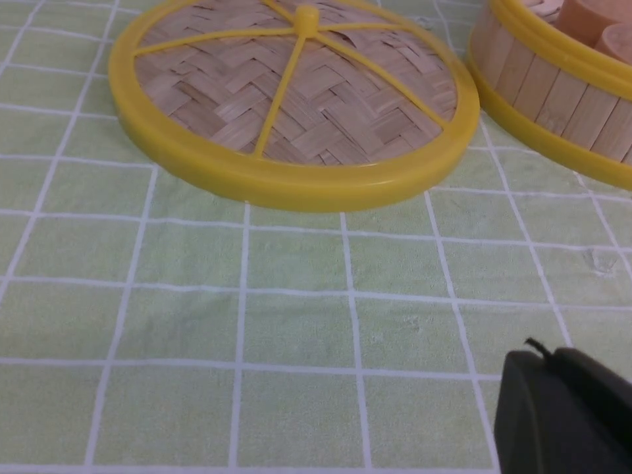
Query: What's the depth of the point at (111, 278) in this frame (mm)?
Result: About 250mm.
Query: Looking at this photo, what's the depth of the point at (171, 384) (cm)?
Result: 22.0cm or so.
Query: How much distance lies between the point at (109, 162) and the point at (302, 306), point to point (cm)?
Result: approx 12.9cm
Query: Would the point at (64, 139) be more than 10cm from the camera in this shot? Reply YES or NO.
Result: YES
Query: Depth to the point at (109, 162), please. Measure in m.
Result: Roughly 0.302m.
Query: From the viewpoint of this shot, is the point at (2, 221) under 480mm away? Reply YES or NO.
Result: YES
